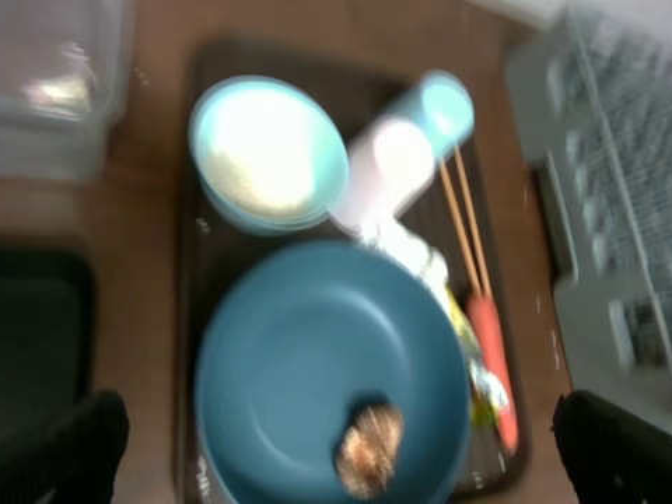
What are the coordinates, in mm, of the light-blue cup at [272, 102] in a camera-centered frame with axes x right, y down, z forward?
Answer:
[-59, -123, 373]
